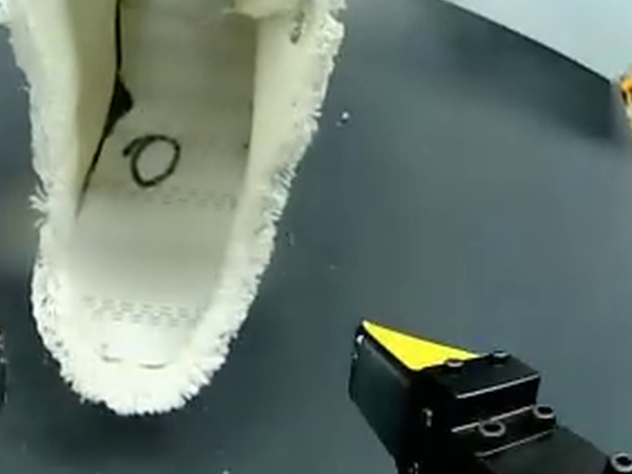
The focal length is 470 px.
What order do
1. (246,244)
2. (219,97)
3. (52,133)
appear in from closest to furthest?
(52,133)
(246,244)
(219,97)

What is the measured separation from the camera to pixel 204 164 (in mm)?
192

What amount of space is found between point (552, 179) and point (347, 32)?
0.184 metres

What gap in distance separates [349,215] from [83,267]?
0.125 meters

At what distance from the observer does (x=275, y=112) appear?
137mm

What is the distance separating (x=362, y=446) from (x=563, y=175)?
9.58 inches

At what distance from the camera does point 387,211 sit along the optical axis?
9.46 inches

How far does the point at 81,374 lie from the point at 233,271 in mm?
57

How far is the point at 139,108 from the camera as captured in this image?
0.608ft

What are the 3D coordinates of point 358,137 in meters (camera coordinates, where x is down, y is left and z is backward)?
(-0.051, -0.023, -0.243)

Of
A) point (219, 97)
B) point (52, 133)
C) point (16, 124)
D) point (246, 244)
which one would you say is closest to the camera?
point (52, 133)

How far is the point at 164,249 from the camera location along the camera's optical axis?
176mm

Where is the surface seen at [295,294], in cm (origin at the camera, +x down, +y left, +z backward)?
(2.5, 0.8, -20.8)

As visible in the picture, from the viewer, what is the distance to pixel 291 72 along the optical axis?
5.22 inches

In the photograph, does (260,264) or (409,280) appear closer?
(260,264)

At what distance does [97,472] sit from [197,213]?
114 mm

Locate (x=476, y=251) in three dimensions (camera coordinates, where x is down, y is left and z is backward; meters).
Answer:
(0.011, -0.094, -0.263)

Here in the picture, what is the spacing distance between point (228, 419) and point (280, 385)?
0.026m

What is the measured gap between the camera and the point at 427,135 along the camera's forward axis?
0.873 ft

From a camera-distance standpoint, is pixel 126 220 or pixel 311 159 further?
pixel 311 159

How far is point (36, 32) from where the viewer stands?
10.1 centimetres

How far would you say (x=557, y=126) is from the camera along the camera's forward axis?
0.337m

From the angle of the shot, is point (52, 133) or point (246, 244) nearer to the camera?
point (52, 133)
